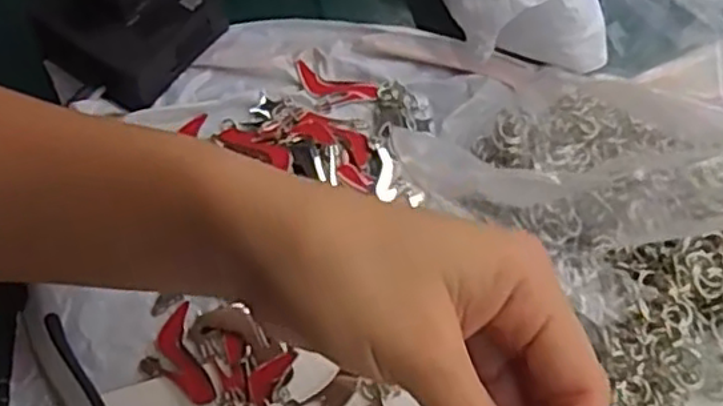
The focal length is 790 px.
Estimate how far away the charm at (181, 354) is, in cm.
33.4
